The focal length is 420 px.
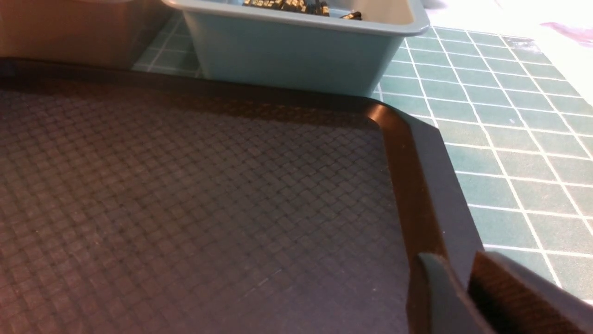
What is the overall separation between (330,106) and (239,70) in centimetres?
9.4

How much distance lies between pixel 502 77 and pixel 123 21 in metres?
0.433

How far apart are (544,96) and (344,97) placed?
0.255 metres

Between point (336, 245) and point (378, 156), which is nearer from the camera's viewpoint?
point (336, 245)

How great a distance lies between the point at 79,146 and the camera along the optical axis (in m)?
0.335

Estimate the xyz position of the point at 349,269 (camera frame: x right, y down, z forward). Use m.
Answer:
(0.029, 0.062, 0.275)

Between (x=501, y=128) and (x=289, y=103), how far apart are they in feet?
0.721

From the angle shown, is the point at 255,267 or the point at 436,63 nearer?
the point at 255,267

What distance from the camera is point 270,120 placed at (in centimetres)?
39.1

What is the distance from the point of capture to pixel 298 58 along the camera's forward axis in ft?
1.270

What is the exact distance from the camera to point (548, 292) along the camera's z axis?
0.079m

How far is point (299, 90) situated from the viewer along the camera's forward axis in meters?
0.415

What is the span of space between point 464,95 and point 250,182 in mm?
285

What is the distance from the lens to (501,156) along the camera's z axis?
398mm

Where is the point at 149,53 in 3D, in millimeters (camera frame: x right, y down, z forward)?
(-173, -135, 469)

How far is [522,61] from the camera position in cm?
56.3

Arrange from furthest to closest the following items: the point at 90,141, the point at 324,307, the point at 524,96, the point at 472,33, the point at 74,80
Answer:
the point at 472,33 > the point at 524,96 > the point at 74,80 > the point at 90,141 > the point at 324,307

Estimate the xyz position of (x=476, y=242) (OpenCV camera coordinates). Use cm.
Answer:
(10.8, 4.3, 26.7)

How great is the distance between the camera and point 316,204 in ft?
1.038

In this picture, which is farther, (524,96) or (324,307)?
(524,96)

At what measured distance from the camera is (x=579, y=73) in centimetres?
55.6

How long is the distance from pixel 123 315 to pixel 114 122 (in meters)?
0.190

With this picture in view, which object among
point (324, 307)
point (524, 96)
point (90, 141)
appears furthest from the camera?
point (524, 96)
